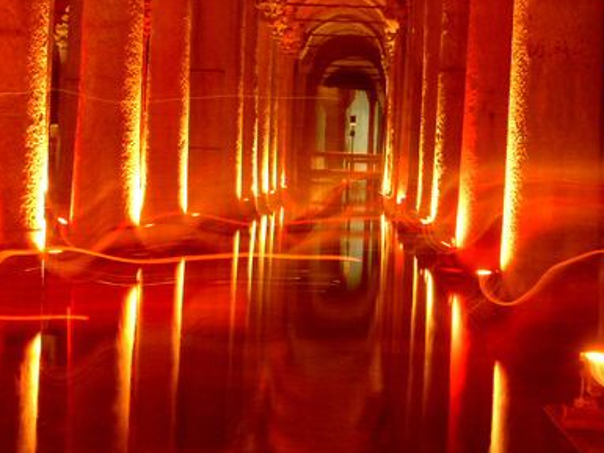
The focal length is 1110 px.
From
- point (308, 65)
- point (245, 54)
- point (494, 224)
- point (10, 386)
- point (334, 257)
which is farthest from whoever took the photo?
point (308, 65)

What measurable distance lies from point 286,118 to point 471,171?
78.2 ft

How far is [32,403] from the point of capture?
221 inches

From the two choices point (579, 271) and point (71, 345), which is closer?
point (71, 345)

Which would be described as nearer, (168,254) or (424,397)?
(424,397)

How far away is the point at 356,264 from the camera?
1357 cm

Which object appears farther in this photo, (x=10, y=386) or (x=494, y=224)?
(x=494, y=224)

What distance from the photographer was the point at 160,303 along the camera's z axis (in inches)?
373

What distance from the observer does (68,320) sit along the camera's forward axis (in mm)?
8274

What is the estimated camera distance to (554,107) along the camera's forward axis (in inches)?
331

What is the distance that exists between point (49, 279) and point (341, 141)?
51461mm

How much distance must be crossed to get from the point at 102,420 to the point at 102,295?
174 inches

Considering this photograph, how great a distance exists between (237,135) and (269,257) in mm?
5278

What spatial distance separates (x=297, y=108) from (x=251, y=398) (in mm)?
35120

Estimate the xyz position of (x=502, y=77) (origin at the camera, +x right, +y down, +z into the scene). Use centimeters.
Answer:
(202, -151, 1128)

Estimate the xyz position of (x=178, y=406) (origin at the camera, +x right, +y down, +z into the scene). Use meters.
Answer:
(-0.65, 0.94, 5.75)

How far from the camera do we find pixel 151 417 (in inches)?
216

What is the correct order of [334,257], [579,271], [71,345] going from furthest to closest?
[334,257] → [579,271] → [71,345]

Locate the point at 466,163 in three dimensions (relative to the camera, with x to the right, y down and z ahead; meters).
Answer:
(1.74, -0.67, 11.84)

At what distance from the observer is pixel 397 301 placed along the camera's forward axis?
10.2 meters

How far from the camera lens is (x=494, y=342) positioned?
810cm

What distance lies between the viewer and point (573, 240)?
8.80 m

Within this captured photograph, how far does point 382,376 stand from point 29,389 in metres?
2.16
